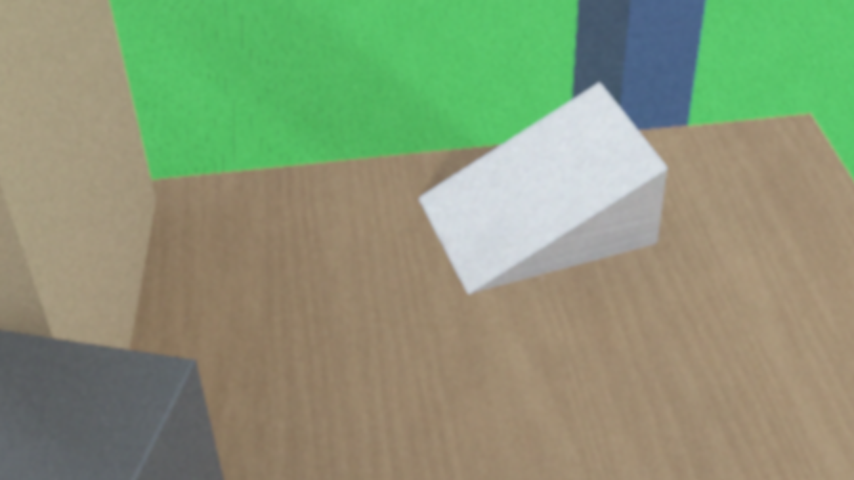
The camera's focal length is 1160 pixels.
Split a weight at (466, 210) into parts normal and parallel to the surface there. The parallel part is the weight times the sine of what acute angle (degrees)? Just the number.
26
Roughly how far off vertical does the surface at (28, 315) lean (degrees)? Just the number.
0
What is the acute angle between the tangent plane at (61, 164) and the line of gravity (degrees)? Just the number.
0
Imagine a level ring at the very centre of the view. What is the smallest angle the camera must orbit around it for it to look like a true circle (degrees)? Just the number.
47
